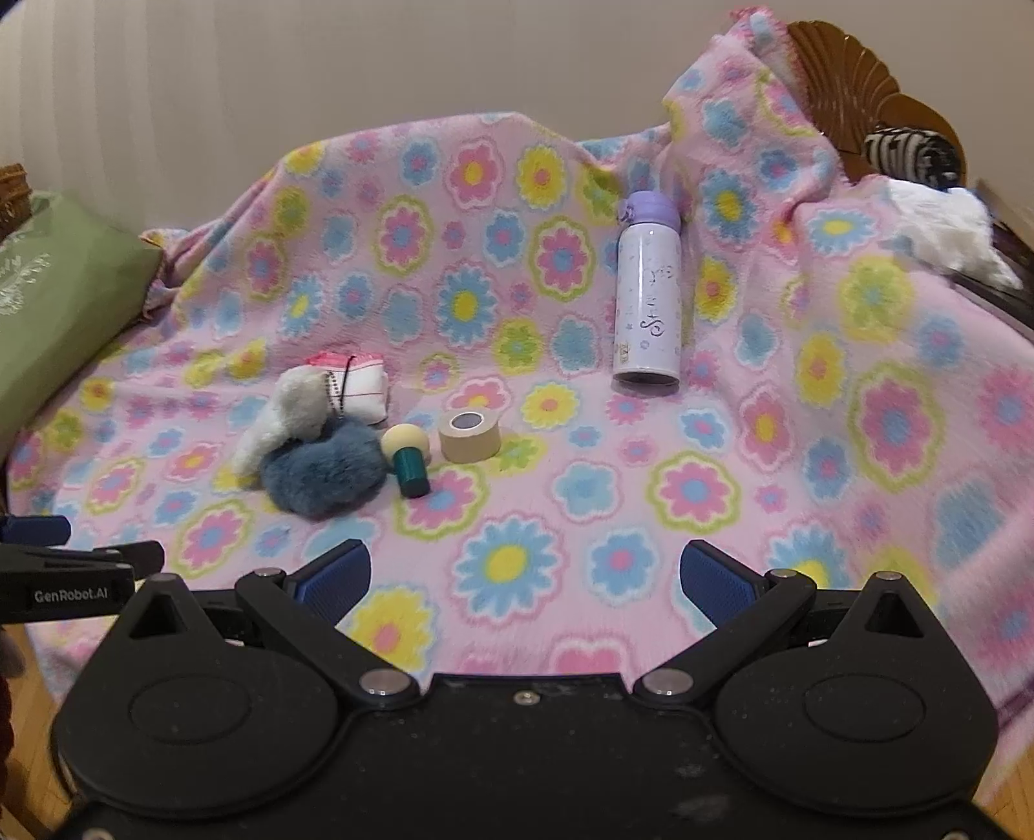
Is the breadth of the tape roll smaller than 3 in?
Answer: yep
How far from the camera would you say the tape roll is?
Answer: Around 14.2 in.
Depth estimate for the lilac bottle, please.
Answer: Approximately 16.2 in.
How far does the camera sit from the small green-and-cream stopper?
Answer: About 13.5 in.
